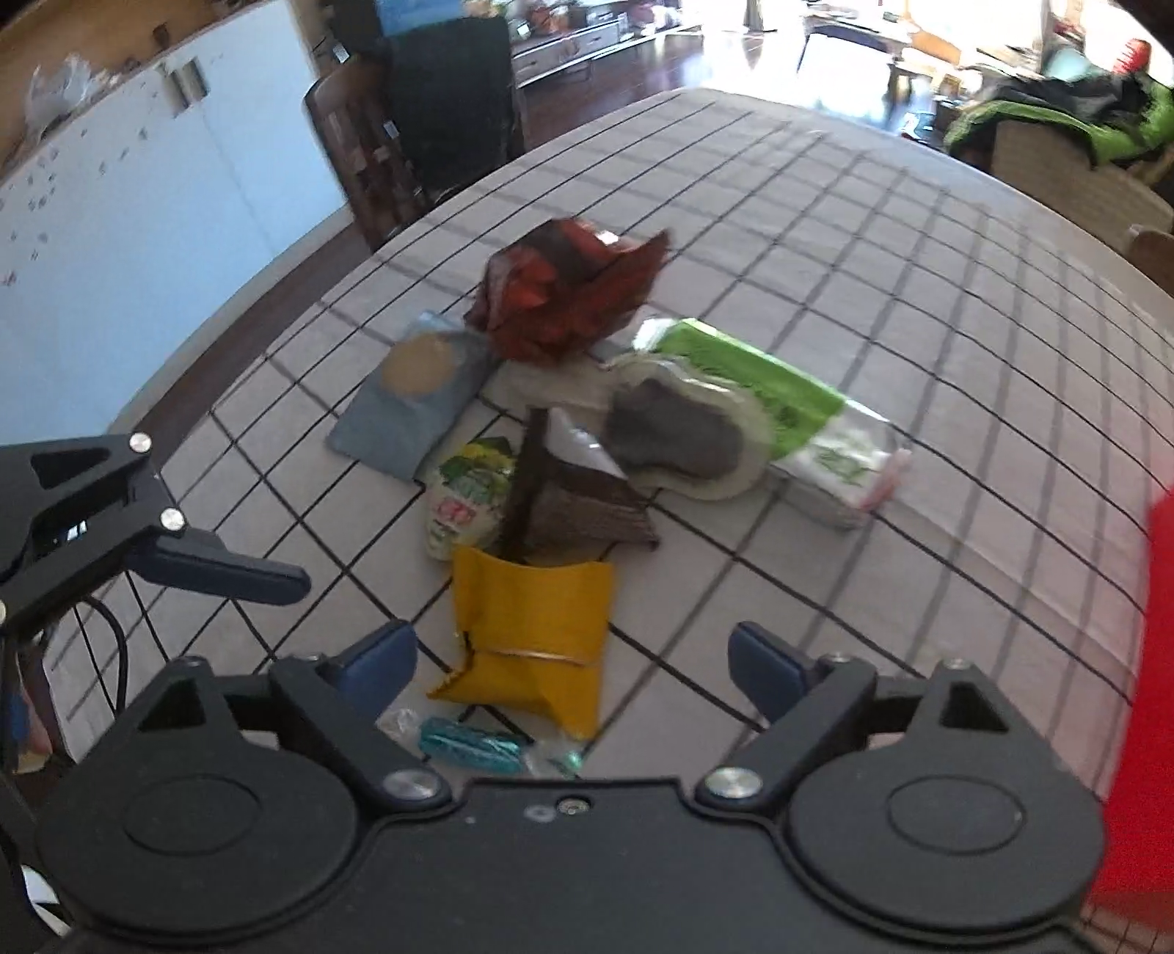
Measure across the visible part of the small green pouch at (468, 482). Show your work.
Actual size: about 4.5 cm
Opposite edges: (455, 549), (478, 437)
Size in the image = sqrt((478 - 455)^2 + (549 - 437)^2) = 114 px
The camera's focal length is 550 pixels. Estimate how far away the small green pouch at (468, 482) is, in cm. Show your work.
Distance from the camera = focal length * actual size / size in the image = 550 * 4.5 / 114 = 21.7 cm
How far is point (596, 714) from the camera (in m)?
0.169
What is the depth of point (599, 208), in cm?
31.5
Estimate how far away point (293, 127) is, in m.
1.305
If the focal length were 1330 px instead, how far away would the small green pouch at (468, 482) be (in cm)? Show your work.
Distance from the camera = focal length * actual size / size in the image = 1330 * 4.5 / 114 = 52.5 cm
